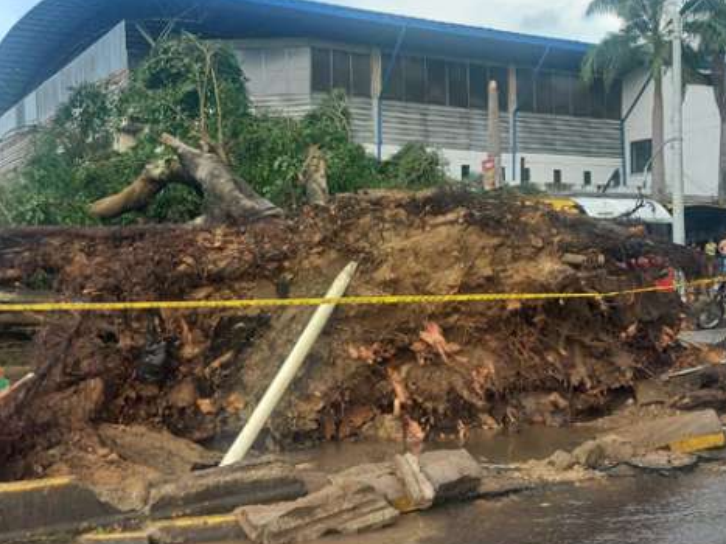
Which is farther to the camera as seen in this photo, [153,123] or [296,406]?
[153,123]

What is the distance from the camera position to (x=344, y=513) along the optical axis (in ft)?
17.2

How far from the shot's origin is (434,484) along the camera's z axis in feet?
18.3

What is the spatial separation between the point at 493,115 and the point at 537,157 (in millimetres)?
20165

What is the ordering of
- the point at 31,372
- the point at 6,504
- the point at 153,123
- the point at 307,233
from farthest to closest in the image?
the point at 153,123 → the point at 307,233 → the point at 31,372 → the point at 6,504

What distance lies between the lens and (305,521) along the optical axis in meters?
5.14

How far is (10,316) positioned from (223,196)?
95.3 inches

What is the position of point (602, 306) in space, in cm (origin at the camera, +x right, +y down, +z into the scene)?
(225, 33, 846)

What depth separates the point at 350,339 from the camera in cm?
769

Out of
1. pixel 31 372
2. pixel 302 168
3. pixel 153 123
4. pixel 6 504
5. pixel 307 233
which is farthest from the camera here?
pixel 153 123

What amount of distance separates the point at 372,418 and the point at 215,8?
2694 cm

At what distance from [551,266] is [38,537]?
476 cm

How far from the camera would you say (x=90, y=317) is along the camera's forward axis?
6959 mm

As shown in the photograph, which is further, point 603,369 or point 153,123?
point 153,123

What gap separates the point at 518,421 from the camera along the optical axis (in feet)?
26.5

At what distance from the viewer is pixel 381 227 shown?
8.02 m

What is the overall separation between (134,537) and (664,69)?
3495cm

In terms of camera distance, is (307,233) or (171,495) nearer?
(171,495)

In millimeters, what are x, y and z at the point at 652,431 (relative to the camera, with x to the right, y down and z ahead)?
(2264, 1248, 7021)

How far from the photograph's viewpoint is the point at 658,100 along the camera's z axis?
36641 millimetres

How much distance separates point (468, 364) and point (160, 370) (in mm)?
2593

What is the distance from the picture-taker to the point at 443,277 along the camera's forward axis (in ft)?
26.0

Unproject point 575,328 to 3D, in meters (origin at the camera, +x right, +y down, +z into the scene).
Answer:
(1.99, 0.53, 8.40)
